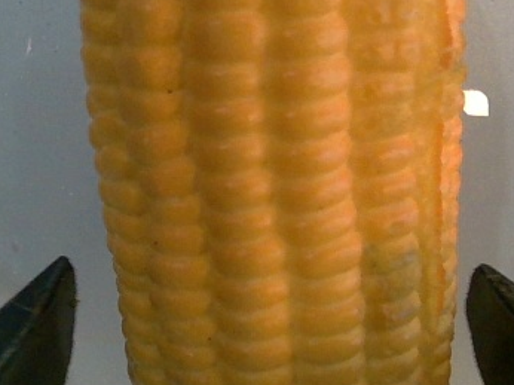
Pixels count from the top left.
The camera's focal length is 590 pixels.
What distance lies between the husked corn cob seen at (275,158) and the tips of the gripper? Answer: 4.1 centimeters.
